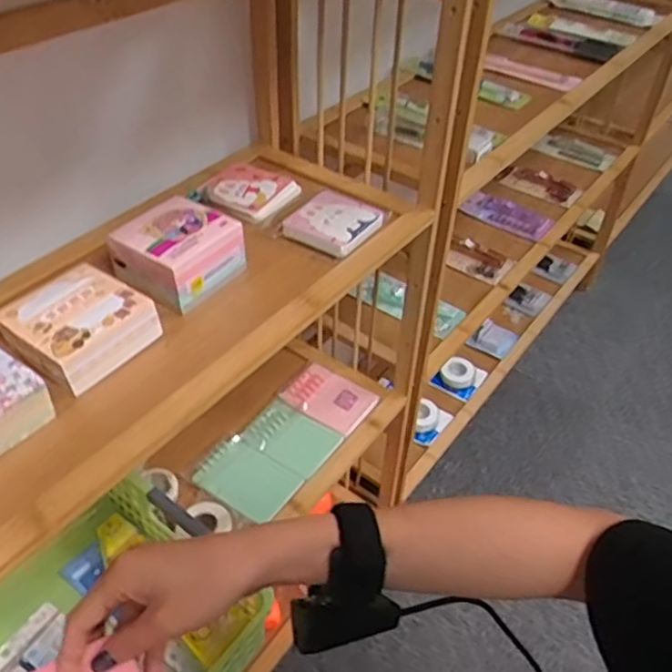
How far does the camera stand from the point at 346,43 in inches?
25.02

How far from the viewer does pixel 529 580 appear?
409mm

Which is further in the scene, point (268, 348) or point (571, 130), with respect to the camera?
point (571, 130)

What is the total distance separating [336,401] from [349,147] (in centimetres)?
31.0

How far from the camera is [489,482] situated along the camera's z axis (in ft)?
3.975

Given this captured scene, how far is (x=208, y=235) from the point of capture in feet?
1.666

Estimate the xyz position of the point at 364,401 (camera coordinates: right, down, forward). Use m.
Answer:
(0.036, 0.082, 0.804)

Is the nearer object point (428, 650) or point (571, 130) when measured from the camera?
point (428, 650)

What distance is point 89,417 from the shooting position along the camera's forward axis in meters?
0.426

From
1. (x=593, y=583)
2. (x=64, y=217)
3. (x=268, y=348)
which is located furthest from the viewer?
(x=64, y=217)

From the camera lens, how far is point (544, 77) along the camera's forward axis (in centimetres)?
92.6

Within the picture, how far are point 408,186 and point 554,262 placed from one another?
956 mm

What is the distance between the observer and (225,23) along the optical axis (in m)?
0.634

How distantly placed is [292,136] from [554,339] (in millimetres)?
971

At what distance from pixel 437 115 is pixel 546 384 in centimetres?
98.0

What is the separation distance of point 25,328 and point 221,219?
0.172m

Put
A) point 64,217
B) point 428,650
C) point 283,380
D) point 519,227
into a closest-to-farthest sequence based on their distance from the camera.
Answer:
point 64,217
point 283,380
point 428,650
point 519,227

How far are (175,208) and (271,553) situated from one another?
300 millimetres

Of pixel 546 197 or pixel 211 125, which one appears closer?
pixel 211 125

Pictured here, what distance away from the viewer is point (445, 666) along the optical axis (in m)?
0.966

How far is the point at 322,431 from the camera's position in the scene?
0.776 m

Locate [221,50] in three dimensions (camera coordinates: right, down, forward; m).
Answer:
(-0.117, -0.293, 0.653)

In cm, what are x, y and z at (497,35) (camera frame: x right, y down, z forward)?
(28.1, -52.2, 110.5)
